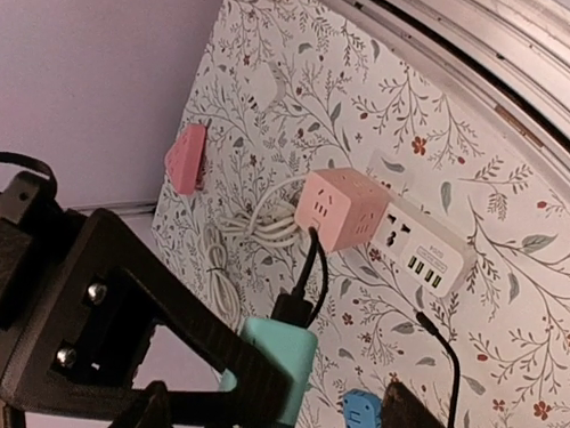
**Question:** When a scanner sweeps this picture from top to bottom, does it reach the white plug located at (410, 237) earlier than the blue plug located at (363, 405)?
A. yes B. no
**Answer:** A

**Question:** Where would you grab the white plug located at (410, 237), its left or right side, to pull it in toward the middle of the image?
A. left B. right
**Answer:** A

